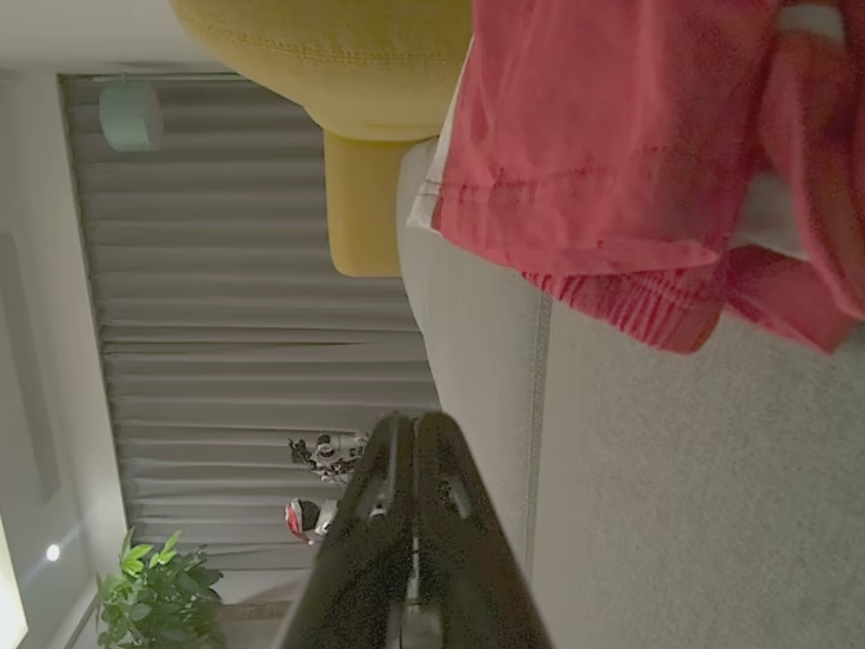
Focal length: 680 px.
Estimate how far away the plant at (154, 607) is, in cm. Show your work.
Actual size ≈ 69.3 cm
Endpoints: (104, 648), (206, 566)
Size in pixels = √((206 - 104)² + (648 - 566)²) = 131 px
Depth = focal length · actual size / size in pixels = 680 · 69.3 / 131 = 359.7 cm
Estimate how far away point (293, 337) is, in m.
4.031
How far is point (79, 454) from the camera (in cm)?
413.1
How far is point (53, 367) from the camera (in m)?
3.945
